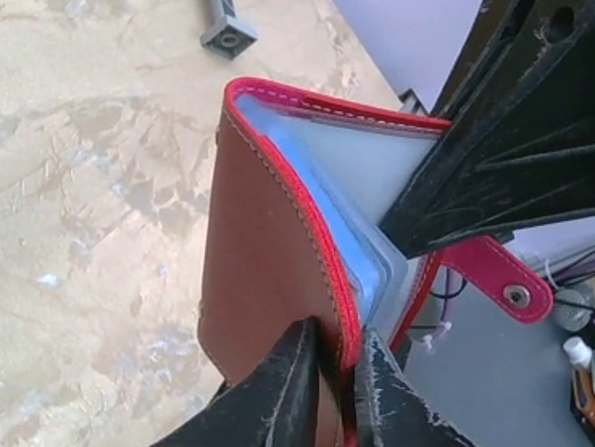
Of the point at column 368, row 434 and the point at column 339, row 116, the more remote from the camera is the point at column 339, row 116.
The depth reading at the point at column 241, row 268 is sixteen centimetres.
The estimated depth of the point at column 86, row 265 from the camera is thirty-four centimetres.
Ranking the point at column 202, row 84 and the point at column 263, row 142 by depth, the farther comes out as the point at column 202, row 84.
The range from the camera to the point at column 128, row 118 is forty-one centimetres.
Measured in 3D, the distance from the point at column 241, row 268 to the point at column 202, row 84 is thirty-four centimetres.
